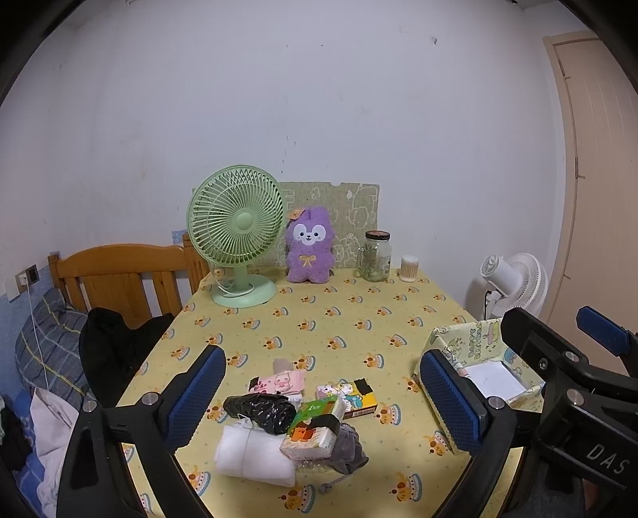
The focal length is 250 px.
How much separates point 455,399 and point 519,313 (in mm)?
52

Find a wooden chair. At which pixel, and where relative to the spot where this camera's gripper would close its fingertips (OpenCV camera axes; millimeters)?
[120, 279], offset (-774, -31, 580)

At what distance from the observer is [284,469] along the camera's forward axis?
197mm

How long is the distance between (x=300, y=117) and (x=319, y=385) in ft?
2.286

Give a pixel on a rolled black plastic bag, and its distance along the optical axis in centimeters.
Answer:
[259, 411], 25.2 centimeters

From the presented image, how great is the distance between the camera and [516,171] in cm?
70.9

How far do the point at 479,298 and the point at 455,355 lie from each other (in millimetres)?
762

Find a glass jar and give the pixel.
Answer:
(375,257)

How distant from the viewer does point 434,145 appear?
2.207 feet

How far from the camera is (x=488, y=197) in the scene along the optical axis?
0.750 m

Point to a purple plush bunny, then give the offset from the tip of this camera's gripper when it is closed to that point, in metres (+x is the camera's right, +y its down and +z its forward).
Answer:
[309,247], offset (-0.033, -0.119, 0.537)

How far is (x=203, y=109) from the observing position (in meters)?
0.565

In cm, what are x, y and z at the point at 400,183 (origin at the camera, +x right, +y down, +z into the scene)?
(25.1, -30.6, 71.7)

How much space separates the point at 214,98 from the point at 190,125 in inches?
4.45

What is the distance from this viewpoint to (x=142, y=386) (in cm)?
29.3

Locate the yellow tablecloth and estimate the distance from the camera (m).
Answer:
(319, 327), 0.490 m

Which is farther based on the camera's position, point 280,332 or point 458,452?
point 280,332

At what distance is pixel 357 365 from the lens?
0.385m

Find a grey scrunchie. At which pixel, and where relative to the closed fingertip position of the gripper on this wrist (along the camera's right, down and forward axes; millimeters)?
(347, 444), offset (26, 133, 76)

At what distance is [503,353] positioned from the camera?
336 mm

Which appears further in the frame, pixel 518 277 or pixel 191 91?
pixel 518 277

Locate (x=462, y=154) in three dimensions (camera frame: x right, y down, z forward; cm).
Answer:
(49.8, -43.9, 68.6)

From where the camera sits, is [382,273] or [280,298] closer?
[280,298]
